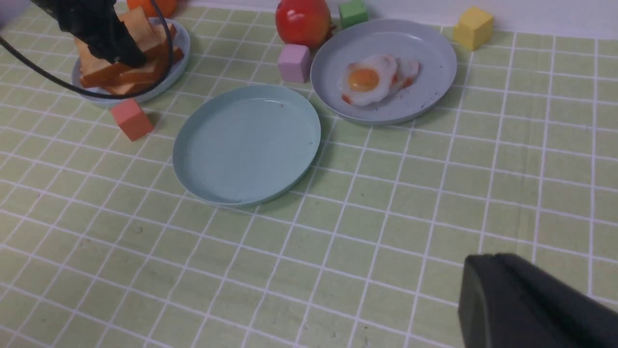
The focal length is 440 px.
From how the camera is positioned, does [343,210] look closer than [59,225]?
Yes

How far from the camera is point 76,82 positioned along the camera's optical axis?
2.169 feet

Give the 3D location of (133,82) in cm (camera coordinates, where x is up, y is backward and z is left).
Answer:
(14.3, -63.1, 26.6)

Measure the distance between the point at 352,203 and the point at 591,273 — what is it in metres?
0.233

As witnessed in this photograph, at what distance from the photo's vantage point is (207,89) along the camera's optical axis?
2.061ft

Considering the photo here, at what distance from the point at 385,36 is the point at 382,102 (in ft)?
0.402

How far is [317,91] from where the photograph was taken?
0.570m

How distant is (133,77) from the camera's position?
2.054 ft

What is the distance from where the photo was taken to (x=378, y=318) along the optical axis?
0.408 metres

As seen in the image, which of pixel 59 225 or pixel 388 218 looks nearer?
pixel 388 218

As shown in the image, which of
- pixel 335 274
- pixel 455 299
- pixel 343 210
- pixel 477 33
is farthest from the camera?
pixel 477 33

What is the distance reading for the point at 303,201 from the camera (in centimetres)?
49.4

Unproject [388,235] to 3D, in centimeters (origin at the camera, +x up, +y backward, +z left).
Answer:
(-5.6, -45.3, -7.3)

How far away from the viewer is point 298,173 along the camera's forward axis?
51.2 cm

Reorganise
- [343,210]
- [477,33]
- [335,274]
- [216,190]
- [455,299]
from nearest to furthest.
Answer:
[455,299] < [335,274] < [343,210] < [216,190] < [477,33]

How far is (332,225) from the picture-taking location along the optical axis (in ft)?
1.544

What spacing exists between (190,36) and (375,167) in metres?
0.402

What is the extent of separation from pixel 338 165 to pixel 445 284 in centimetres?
18.1

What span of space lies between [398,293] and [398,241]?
5.4cm

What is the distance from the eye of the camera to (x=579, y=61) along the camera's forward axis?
0.540 metres

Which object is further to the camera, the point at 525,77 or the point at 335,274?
the point at 525,77

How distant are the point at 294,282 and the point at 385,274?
0.091 m

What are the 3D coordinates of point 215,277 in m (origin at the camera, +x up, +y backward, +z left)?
(-0.100, -0.460, 0.108)
